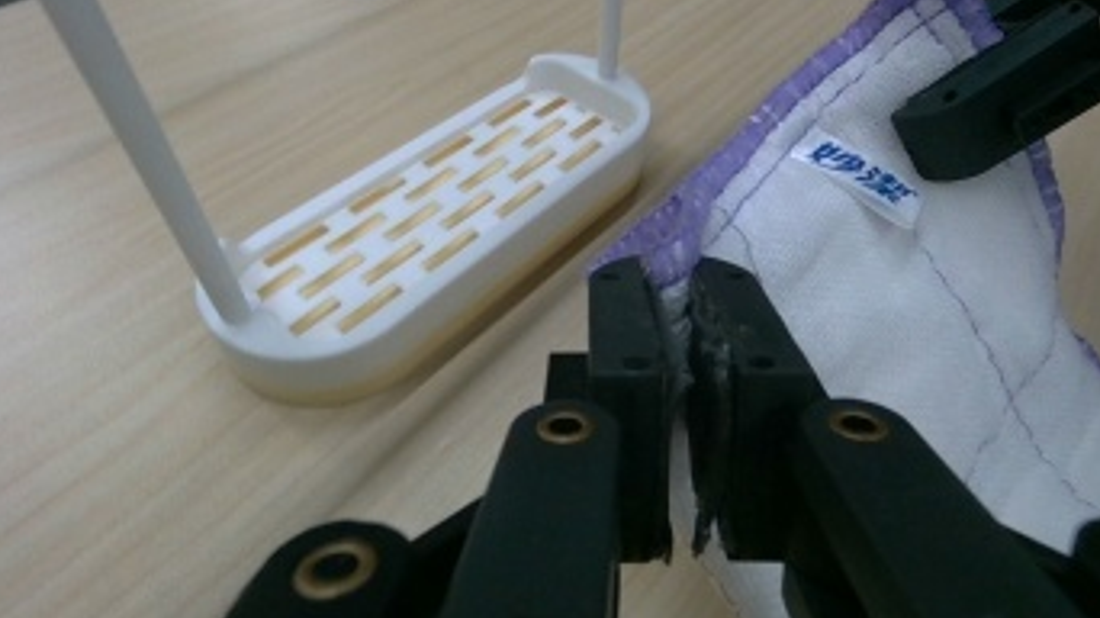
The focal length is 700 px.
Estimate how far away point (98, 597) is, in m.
0.16
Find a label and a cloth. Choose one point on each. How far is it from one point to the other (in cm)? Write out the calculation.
Label: pixel (873, 185), depth ≈ 12.8 cm
Cloth: pixel (902, 265), depth ≈ 12.6 cm
Offset across the image ≈ 1.5 cm
Depth offset = 12.8 - 12.6 = 0.2 cm
Total distance = sqrt(offset across the image^2 + depth offset^2) = sqrt(1.5^2 + 0.2^2) = 1.5 cm
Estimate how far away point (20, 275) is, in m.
0.22
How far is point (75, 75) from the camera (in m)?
0.28
